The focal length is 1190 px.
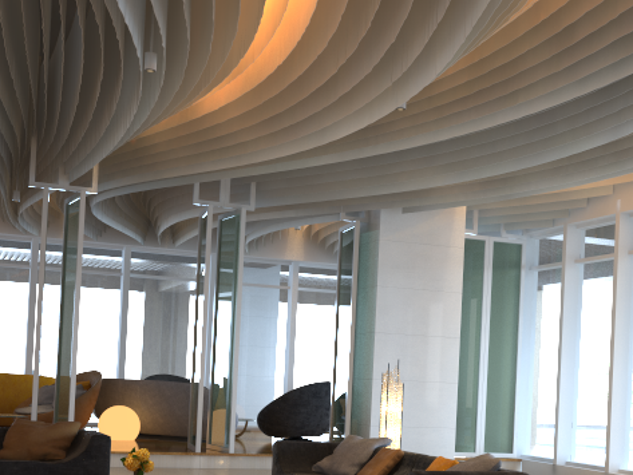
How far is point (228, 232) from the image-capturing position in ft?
53.7

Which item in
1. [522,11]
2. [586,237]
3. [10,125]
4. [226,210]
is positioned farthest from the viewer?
[226,210]

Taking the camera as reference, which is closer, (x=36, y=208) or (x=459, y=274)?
(x=459, y=274)

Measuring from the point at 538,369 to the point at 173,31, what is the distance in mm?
8027

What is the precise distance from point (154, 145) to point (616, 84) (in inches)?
242

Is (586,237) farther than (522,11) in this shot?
Yes

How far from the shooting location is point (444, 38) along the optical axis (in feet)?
28.9

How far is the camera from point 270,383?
23.3m

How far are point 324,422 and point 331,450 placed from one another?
26.1ft

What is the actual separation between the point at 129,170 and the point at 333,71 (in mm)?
5562

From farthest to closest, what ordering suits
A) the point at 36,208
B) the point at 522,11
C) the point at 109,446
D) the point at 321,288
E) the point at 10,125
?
the point at 321,288 > the point at 36,208 > the point at 10,125 > the point at 109,446 > the point at 522,11

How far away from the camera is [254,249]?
2295 cm

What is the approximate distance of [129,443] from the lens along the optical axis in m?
16.9

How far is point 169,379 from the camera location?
2094 centimetres

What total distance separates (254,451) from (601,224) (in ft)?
18.3

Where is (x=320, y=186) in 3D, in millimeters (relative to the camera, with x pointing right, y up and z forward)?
(66, 635, 15370)

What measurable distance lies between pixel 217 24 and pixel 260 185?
5.20m

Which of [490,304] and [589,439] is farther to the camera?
[490,304]

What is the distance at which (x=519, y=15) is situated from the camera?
9.31 metres

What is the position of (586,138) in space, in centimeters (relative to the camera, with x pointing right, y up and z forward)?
(256, 95, 1123)

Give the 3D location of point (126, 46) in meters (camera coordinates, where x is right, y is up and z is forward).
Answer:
(-1.84, 1.86, 12.41)

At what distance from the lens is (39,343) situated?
15.0 m

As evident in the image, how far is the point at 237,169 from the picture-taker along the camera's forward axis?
14.1m
